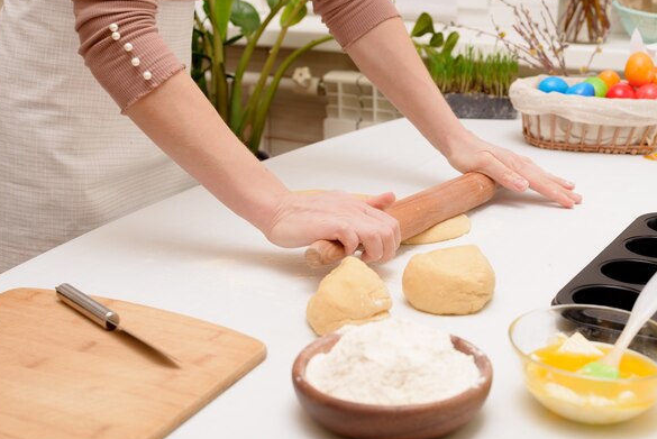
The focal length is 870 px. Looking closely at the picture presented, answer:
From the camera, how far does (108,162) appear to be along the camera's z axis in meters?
1.44

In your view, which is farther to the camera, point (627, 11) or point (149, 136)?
point (627, 11)

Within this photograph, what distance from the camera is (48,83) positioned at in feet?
4.51

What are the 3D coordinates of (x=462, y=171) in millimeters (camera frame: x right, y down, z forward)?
(215, -78, 1398)

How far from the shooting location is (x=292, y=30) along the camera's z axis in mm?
2732

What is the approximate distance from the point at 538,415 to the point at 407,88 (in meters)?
0.83

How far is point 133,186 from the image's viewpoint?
1.50 m

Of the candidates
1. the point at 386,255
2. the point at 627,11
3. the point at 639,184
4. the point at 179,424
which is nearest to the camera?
the point at 179,424

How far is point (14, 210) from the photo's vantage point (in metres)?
1.43

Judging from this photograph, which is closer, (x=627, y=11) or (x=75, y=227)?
(x=75, y=227)

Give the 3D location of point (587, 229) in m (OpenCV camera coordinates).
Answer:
(0.36, 0.01, 1.19)

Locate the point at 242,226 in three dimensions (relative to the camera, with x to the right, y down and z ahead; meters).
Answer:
(-0.12, 0.01, 1.25)

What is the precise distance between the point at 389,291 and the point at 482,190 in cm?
35

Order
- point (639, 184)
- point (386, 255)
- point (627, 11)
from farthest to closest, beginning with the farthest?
1. point (627, 11)
2. point (639, 184)
3. point (386, 255)

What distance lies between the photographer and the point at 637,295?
900mm

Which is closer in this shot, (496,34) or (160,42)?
(160,42)

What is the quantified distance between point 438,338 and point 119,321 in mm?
342

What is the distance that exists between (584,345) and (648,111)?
0.84 meters

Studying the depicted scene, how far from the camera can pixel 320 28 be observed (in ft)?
8.94

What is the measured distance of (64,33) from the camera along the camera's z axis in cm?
135

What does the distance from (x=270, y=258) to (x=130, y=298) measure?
0.65ft

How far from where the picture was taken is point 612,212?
1.26 m

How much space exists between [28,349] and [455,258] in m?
0.45
